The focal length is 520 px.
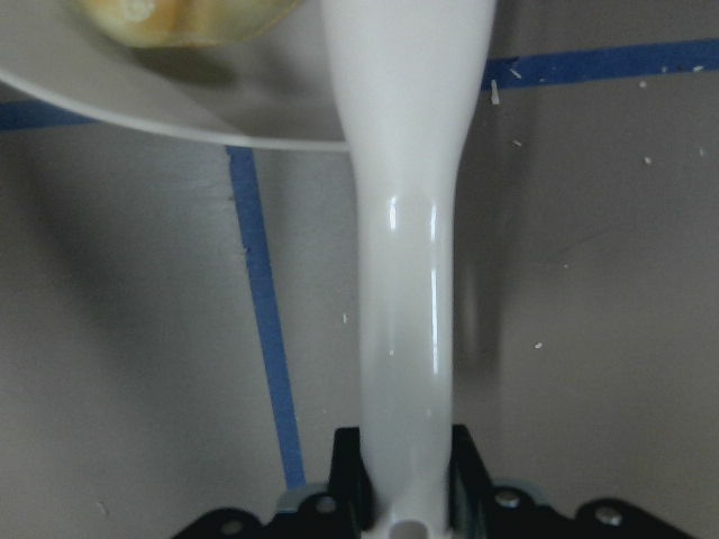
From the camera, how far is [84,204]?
0.203 meters

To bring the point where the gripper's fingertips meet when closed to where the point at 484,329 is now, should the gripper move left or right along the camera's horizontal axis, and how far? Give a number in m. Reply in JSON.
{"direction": "right", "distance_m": 0.039}

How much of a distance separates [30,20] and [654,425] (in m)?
0.282

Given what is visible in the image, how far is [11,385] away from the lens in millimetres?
239

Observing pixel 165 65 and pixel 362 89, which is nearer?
pixel 362 89

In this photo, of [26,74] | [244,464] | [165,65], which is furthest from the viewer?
[244,464]

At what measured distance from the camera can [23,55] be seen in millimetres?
142

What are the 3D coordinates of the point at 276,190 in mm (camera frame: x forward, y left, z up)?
(197, 32, 31)

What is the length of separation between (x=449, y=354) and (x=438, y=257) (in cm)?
2.5

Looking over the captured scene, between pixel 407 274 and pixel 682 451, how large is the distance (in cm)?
19.7

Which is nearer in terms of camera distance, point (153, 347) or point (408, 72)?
point (408, 72)

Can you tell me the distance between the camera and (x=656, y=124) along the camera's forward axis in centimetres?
18.2

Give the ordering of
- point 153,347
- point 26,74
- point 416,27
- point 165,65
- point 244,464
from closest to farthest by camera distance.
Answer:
point 416,27
point 26,74
point 165,65
point 153,347
point 244,464

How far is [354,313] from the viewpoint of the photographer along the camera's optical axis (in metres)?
0.216

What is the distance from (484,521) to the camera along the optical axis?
10.9 centimetres

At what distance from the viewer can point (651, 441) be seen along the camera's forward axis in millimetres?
235

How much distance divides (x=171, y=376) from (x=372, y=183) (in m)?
0.158

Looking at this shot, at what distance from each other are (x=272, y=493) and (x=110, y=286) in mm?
126

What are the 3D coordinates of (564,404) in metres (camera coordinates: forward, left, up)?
(0.229, -0.090, -0.059)

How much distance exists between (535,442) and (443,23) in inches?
7.62

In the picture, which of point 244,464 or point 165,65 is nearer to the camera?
point 165,65

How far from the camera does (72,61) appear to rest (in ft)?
0.495

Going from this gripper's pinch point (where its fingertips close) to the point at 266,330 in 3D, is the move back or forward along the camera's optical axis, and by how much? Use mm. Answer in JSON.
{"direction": "forward", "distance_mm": 61}

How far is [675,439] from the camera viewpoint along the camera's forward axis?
0.234m

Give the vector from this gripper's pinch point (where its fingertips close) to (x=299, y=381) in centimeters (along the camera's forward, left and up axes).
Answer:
(7.0, 3.9, 0.9)

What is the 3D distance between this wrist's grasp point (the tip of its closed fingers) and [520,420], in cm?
9.5

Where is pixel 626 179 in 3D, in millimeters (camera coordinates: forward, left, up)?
(190, -97, 34)
